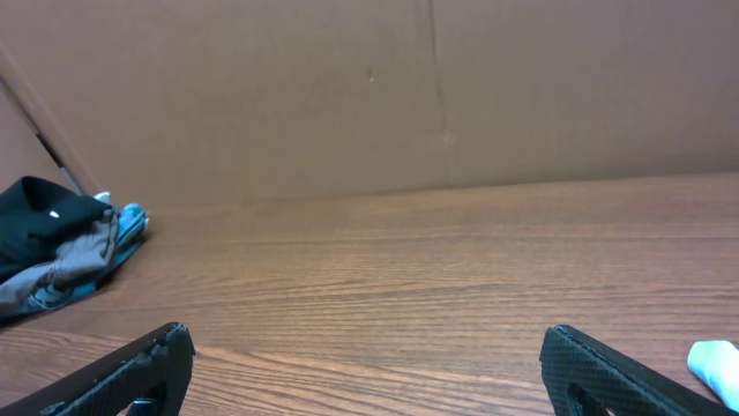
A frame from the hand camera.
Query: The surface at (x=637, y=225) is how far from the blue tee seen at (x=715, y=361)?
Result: 215 millimetres
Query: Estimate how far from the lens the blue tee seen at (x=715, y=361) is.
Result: 253 millimetres
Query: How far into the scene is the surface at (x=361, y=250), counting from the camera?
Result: 510 millimetres
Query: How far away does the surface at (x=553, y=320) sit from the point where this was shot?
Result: 333 millimetres
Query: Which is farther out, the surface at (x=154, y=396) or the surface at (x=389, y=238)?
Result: The surface at (x=389, y=238)
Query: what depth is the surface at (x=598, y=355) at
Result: 73 millimetres
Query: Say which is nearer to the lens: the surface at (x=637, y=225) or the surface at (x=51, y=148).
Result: The surface at (x=637, y=225)
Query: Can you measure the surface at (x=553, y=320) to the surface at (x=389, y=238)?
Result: 241 millimetres
